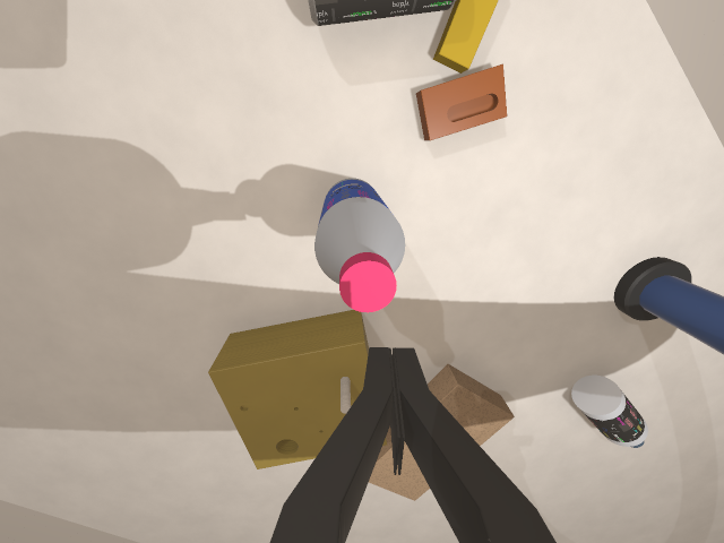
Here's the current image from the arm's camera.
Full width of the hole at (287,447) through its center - 29mm
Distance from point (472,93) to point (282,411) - 407mm
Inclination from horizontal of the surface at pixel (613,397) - 90 degrees
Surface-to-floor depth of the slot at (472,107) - 8mm
